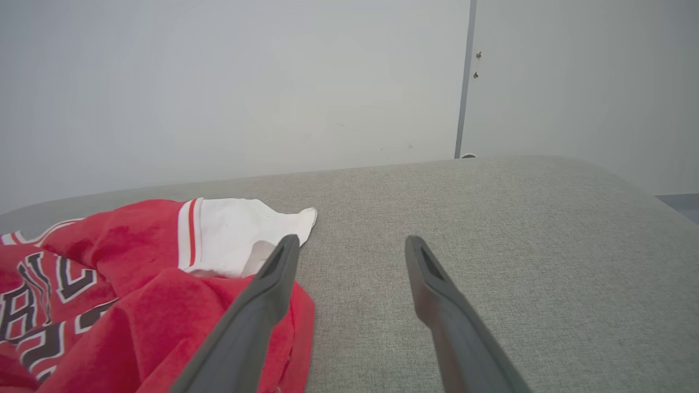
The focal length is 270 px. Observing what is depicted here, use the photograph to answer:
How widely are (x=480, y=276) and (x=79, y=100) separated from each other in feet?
2.58

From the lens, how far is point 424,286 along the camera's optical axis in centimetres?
8.3

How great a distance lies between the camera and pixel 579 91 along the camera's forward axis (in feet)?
1.83

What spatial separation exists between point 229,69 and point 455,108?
0.45 metres

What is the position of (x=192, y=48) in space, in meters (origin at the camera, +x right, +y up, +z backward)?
(-0.290, 0.310, -0.484)

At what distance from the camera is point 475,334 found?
6.6 centimetres

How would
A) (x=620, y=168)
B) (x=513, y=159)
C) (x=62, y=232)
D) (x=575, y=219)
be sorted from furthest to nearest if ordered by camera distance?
(x=620, y=168), (x=513, y=159), (x=575, y=219), (x=62, y=232)

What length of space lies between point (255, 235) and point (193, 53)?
45.6cm

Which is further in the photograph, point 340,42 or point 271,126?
point 271,126

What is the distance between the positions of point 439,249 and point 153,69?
613 millimetres

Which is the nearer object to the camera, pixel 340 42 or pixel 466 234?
pixel 466 234

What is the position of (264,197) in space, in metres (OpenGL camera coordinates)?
(-0.109, 0.025, -0.339)

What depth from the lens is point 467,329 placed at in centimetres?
6.8

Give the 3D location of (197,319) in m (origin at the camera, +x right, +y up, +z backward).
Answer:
(-0.077, -0.051, -0.134)

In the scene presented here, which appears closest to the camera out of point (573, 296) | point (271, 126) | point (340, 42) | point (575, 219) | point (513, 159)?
point (573, 296)

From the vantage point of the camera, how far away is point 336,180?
367 mm

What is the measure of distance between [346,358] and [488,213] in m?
0.20

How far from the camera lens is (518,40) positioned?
0.51 meters

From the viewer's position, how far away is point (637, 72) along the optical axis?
1.724ft

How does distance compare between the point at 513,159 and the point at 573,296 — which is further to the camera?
the point at 513,159

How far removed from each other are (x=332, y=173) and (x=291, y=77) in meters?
0.25

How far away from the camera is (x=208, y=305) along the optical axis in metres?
0.14

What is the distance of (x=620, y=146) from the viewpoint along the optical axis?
0.62 m
